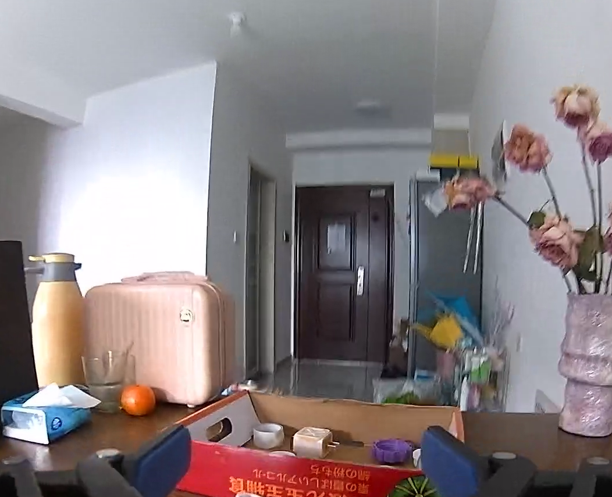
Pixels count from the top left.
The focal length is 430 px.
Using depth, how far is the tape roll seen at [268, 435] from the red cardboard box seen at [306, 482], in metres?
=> approx. 0.200 m
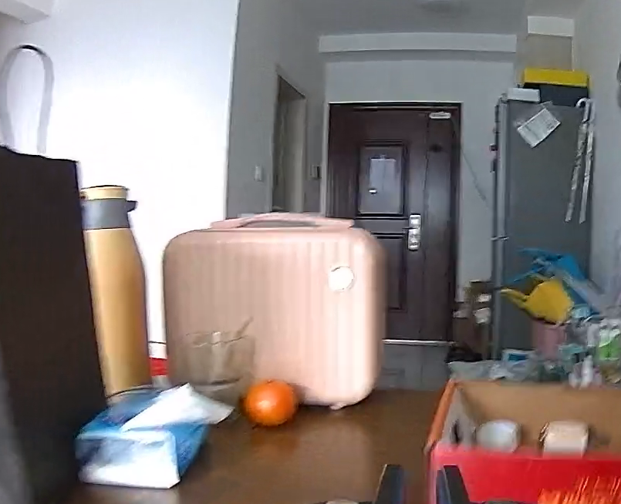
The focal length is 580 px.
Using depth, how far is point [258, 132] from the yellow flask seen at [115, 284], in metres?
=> approx. 2.812 m
